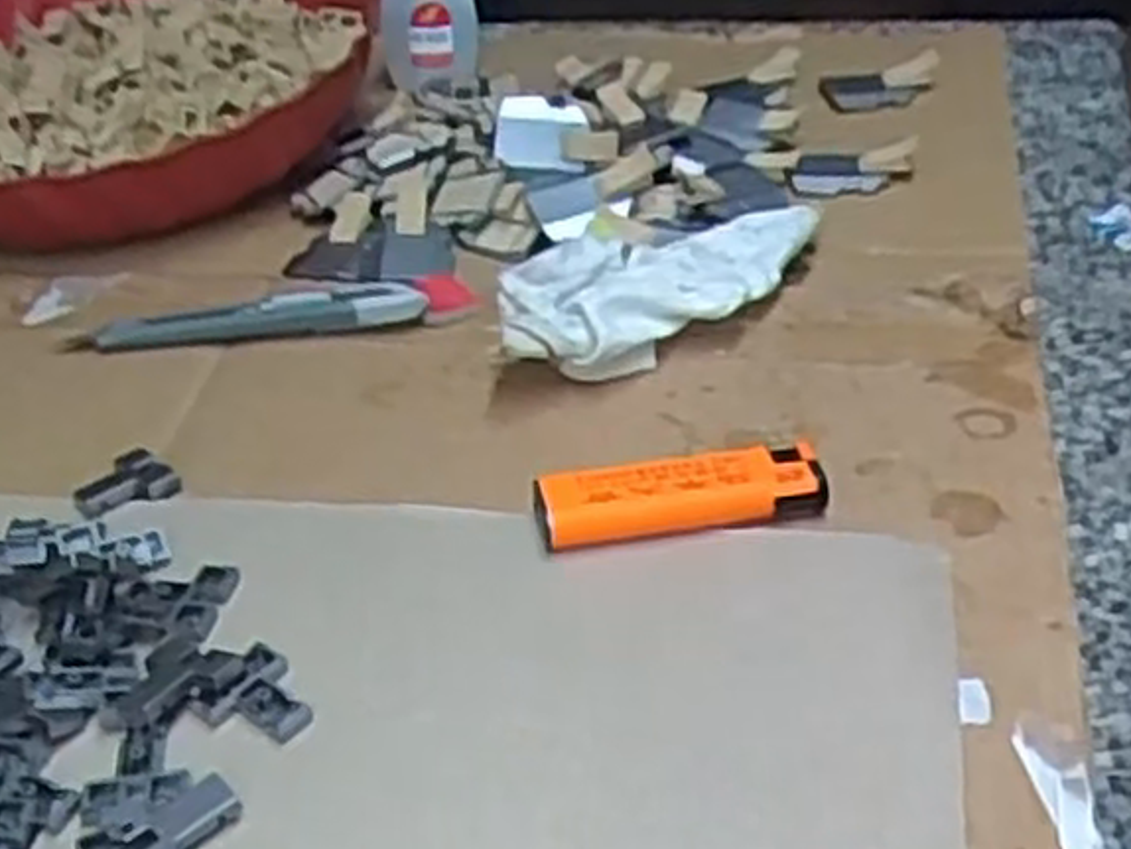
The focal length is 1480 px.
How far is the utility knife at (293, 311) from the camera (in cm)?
53.9
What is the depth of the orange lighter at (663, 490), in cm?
42.4
